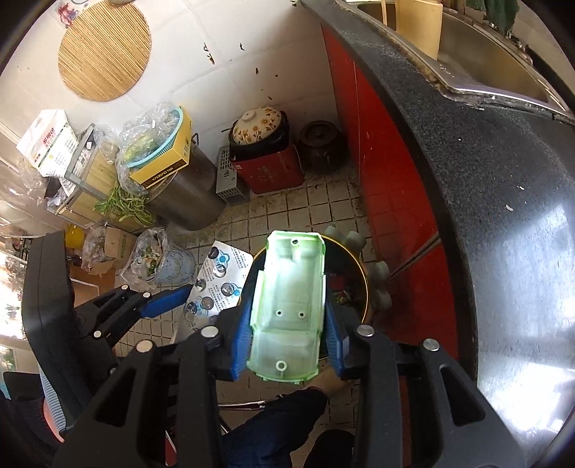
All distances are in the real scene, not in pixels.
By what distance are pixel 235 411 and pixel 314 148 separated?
121.9 cm

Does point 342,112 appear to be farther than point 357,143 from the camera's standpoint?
Yes

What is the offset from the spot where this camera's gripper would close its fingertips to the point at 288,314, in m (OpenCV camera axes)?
(-0.002, 0.001, -0.027)

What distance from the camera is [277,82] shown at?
75.2cm

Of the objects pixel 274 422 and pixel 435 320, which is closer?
pixel 435 320

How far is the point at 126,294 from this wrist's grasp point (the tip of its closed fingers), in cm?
15.8

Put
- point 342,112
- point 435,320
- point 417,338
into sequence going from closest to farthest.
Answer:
1. point 435,320
2. point 417,338
3. point 342,112

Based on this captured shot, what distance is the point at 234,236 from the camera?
3.477ft

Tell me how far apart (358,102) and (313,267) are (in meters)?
0.495

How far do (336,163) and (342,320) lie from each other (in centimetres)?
95.3

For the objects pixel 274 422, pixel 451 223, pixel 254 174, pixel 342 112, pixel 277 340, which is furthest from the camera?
pixel 254 174

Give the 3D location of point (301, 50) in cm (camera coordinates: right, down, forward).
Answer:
(4.4, -69.4, 61.1)

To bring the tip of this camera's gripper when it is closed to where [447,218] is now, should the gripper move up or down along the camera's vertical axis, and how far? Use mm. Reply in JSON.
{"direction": "up", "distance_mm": 48}

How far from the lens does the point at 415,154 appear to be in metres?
0.155

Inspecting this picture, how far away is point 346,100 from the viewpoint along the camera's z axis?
58.9 centimetres

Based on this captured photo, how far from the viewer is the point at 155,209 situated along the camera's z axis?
0.859 meters

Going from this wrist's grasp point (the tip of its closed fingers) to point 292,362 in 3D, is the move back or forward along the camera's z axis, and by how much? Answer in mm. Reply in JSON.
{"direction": "back", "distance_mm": 40}

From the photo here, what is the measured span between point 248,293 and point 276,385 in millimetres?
904

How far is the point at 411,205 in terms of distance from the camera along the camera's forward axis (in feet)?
0.947

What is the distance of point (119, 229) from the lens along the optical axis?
3.379 feet

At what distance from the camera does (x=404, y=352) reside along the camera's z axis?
0.068m

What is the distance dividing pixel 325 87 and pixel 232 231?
804 millimetres

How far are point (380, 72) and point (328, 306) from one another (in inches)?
9.27

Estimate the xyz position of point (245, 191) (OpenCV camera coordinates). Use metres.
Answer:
(-0.217, -0.217, 1.055)

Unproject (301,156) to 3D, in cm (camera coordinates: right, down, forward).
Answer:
(5.3, -35.8, 95.0)

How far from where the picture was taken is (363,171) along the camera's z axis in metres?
0.679
